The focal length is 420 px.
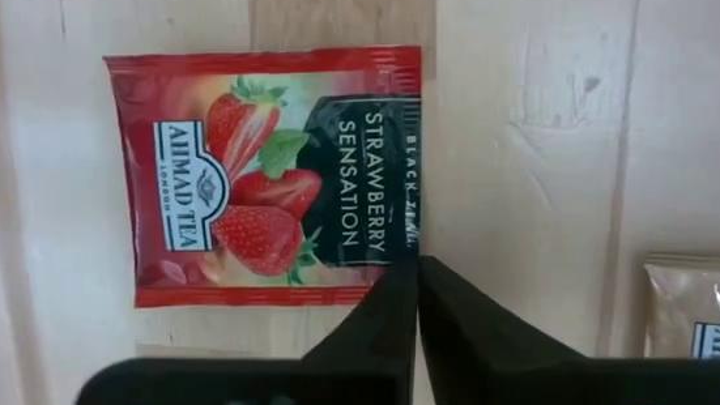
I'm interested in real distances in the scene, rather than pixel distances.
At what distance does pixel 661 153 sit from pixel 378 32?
0.189 feet

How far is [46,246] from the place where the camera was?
0.348ft

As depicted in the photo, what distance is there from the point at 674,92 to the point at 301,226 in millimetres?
75

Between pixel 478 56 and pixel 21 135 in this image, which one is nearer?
pixel 478 56

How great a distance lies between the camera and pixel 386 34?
7.9 cm

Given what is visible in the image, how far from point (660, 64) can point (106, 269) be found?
0.414 ft

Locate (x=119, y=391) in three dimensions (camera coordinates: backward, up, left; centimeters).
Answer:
(-3.7, -1.6, 2.1)

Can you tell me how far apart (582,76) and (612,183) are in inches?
0.84

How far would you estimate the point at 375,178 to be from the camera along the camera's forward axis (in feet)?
0.275

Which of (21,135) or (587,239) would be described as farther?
(21,135)

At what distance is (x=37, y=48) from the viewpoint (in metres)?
0.094

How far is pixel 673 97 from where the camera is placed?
7.4 centimetres

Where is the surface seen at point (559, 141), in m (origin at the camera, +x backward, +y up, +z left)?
(-0.079, 0.012, -0.038)

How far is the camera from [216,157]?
8.7 cm

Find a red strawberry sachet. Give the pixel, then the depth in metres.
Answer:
[267, 177], 0.087 metres

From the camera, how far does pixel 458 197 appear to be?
0.279 feet

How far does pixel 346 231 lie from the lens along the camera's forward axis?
8.7cm
